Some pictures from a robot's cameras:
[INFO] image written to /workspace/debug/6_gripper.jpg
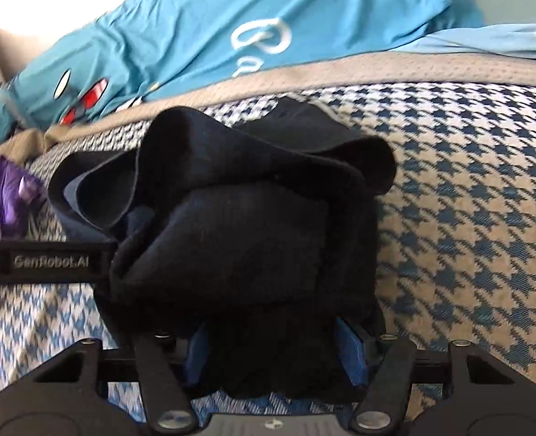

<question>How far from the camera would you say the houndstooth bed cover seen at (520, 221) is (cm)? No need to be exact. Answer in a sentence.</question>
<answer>Judging by eye, the houndstooth bed cover seen at (520, 221) is 18 cm from the camera.</answer>
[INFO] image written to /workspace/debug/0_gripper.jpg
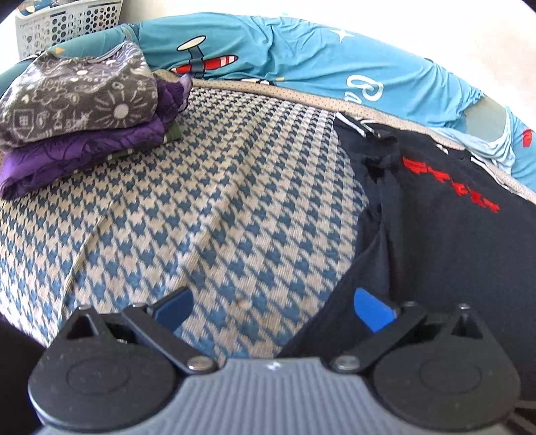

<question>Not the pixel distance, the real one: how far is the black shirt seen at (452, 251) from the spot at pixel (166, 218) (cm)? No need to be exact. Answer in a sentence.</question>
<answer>The distance of the black shirt seen at (452, 251) from the spot at pixel (166, 218) is about 31 cm.</answer>
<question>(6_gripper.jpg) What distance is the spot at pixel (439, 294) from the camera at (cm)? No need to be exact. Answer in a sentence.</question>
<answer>The picture puts the spot at pixel (439, 294) at a depth of 18 cm.</answer>
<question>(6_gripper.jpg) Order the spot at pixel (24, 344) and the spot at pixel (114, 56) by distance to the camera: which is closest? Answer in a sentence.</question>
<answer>Of the spot at pixel (24, 344) and the spot at pixel (114, 56), the shallower in depth is the spot at pixel (24, 344).</answer>
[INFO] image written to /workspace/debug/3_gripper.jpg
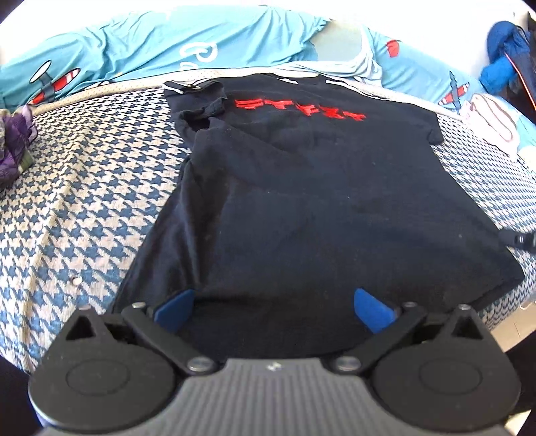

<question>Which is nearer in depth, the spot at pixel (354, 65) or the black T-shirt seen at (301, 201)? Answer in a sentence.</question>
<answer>The spot at pixel (354, 65) and the black T-shirt seen at (301, 201) differ in depth, and the closer of them is the black T-shirt seen at (301, 201).</answer>
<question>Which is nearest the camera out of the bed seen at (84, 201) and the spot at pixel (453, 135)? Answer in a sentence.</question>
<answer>Out of the bed seen at (84, 201) and the spot at pixel (453, 135), closest to the camera is the bed seen at (84, 201).</answer>
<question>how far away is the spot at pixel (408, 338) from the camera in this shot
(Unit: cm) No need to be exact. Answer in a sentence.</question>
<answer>Looking through the camera, the spot at pixel (408, 338) is about 8 cm away.</answer>
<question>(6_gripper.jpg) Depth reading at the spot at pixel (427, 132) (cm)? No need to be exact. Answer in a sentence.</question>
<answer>The distance between the lens and the spot at pixel (427, 132) is 25 cm.</answer>
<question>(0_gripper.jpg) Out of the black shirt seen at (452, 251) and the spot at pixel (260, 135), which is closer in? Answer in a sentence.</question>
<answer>Between the black shirt seen at (452, 251) and the spot at pixel (260, 135), the one closer to the camera is the black shirt seen at (452, 251).</answer>
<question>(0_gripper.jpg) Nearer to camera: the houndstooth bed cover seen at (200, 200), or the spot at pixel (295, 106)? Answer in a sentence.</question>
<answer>Of the spot at pixel (295, 106) and the houndstooth bed cover seen at (200, 200), the one nearer the lens is the houndstooth bed cover seen at (200, 200).</answer>
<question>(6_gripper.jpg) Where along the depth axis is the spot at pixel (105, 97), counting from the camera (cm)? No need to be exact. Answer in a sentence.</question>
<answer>Seen from the camera, the spot at pixel (105, 97) lies at a depth of 49 cm.</answer>
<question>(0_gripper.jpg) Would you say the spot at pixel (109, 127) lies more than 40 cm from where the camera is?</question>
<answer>no</answer>
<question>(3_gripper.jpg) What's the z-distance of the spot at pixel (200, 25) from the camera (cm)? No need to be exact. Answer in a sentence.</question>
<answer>Looking through the camera, the spot at pixel (200, 25) is about 37 cm away.</answer>
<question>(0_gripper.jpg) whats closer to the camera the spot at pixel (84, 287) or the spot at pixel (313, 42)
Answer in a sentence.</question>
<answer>Of the spot at pixel (84, 287) and the spot at pixel (313, 42), the camera is closer to the spot at pixel (84, 287).</answer>
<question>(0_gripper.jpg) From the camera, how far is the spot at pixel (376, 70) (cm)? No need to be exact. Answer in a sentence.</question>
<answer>From the lens, the spot at pixel (376, 70) is about 41 cm away.</answer>
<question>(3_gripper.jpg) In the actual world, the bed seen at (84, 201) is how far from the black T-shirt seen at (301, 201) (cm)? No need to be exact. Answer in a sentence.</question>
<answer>The direct distance between the bed seen at (84, 201) and the black T-shirt seen at (301, 201) works out to 22 cm.</answer>
